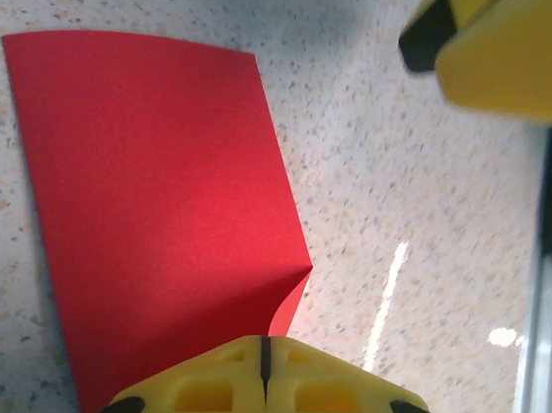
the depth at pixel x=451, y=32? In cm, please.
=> about 13.6 cm
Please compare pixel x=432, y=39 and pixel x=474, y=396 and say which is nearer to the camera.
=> pixel x=432, y=39
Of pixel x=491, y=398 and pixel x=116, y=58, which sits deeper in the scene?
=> pixel x=491, y=398
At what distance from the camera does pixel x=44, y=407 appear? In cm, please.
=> about 10.3 cm
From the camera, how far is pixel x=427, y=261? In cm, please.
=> about 21.3 cm
